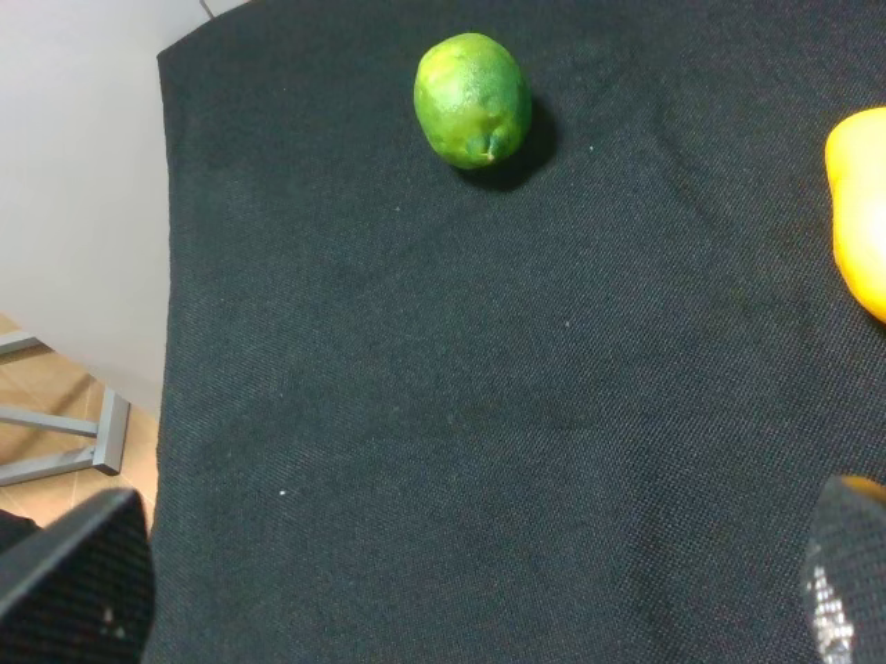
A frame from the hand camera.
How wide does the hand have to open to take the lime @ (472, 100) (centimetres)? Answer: 6.0
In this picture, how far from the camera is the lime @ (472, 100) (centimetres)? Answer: 43.5
